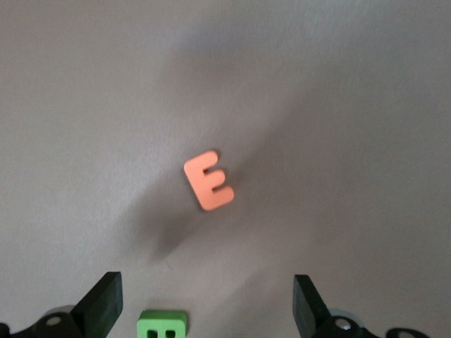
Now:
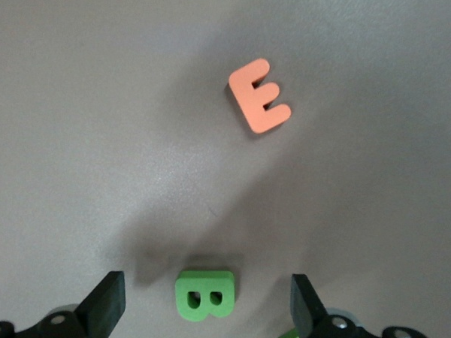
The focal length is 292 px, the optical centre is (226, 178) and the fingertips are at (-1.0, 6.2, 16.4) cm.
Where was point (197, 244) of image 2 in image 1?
[156, 291]
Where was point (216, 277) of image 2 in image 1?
[171, 319]
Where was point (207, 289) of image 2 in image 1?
[163, 328]
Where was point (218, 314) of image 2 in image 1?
out of view
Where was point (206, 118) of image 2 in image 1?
[165, 200]
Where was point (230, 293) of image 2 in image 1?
[182, 331]
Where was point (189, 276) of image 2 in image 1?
[148, 317]
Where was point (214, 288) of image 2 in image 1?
[169, 327]
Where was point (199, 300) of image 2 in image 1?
[156, 336]
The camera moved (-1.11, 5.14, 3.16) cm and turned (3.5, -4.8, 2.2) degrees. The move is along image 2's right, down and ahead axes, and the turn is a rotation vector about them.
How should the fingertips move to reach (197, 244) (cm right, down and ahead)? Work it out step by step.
Match in image 1: (156, 291)
Lens distortion: small
Corrected for the turn = (156, 291) rotated by (-3.5, 4.8, -2.2) degrees = (185, 312)
Disparity in y = 312 - 244 = 68 px
Pixels from centre = 312 - 178 = 134 px
Depth = (focal length * move down - pixels from centre * move ahead) / disparity = (292 * 5.14 - 134 * 3.16) / 68 = (1500.88 - 423.44) / 68 = 1077.44 / 68 = 15.8 cm
Right of the camera = (x - centre x) * depth / focal length = (197 - 226) * 15.8 / 292 = -1.6 cm
Down from the camera = (y - centre y) * depth / focal length = (244 - 178) * 15.8 / 292 = 3.6 cm
From the fingertips = (right, down, depth) - fingertips = (-1.6, 3.6, 15.8) - (-1.0, 6.2, 16.4) = (-0.6, -2.6, -0.6) cm
Between the fingers? no
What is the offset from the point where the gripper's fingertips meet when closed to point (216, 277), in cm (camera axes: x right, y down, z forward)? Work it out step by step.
Match in image 1: (171, 319)
Lens distortion: small
Corrected for the turn = (171, 319) rotated by (-3.5, 4.8, -2.2) degrees = (201, 341)
Disparity in y = 341 - 277 = 64 px
Pixels from centre = 341 - 178 = 163 px
Depth = (focal length * move down - pixels from centre * move ahead) / disparity = (292 * 5.14 - 163 * 3.16) / 64 = (1500.88 - 515.08) / 64 = 985.8 / 64 = 15.4 cm
Right of the camera = (x - centre x) * depth / focal length = (216 - 226) * 15.4 / 292 = -0.5 cm
Down from the camera = (y - centre y) * depth / focal length = (277 - 178) * 15.4 / 292 = 5.2 cm
From the fingertips = (right, down, depth) - fingertips = (-0.5, 5.2, 15.4) - (-1.0, 6.2, 16.4) = (0.5, -1.0, -1.0) cm
Between the fingers? maybe
